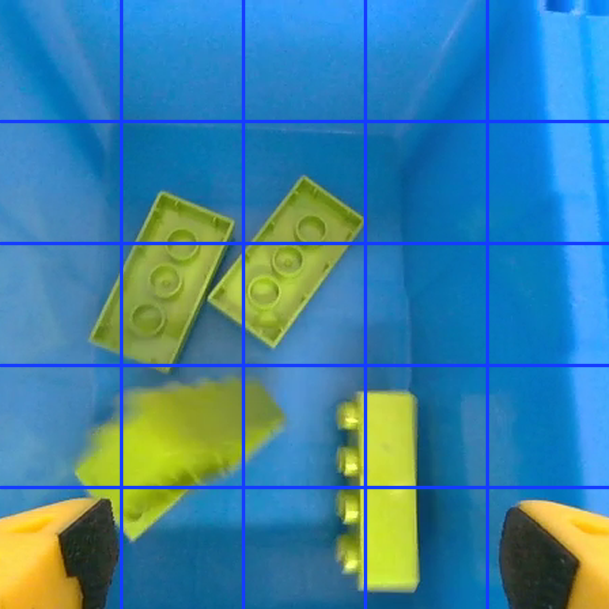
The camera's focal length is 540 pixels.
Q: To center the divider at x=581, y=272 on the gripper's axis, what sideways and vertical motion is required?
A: Right 2.3 inches, then up 1.3 inches
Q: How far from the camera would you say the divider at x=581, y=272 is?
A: ~4.6 inches
